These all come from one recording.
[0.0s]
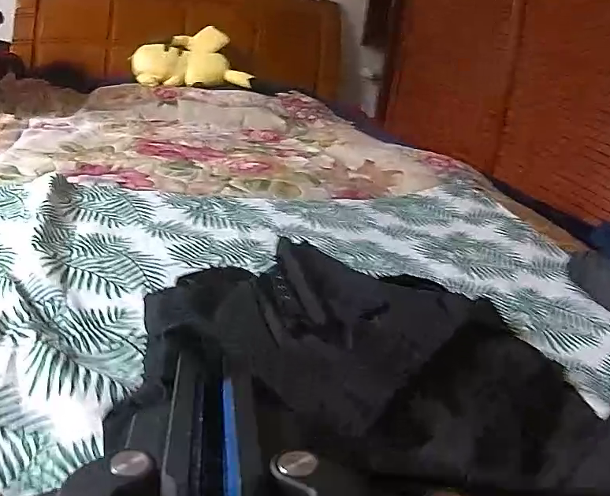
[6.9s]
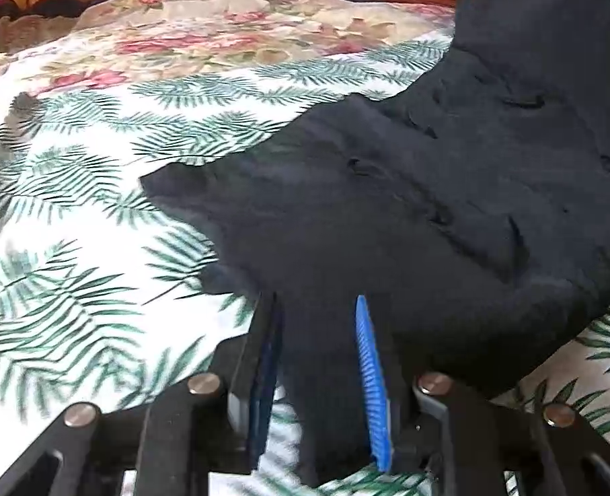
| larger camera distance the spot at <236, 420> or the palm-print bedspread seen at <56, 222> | the palm-print bedspread seen at <56, 222> |
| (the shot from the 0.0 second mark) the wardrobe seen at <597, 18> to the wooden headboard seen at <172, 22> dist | 163.3 cm |
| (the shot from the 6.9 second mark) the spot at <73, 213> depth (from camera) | 32.0 cm |
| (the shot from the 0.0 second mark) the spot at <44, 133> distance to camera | 112.4 cm |
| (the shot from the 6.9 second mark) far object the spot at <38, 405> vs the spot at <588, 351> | the spot at <588, 351> |
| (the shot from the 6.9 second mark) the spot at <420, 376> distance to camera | 8.4 cm |
